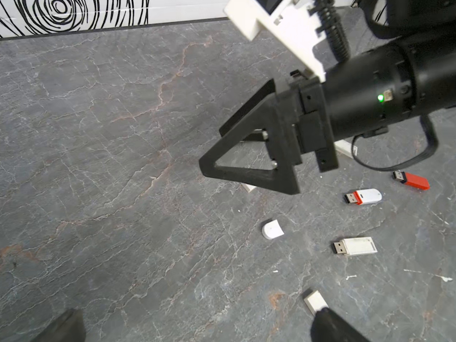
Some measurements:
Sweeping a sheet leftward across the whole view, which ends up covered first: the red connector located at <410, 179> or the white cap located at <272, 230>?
The red connector

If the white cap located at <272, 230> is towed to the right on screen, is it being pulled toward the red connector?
Yes

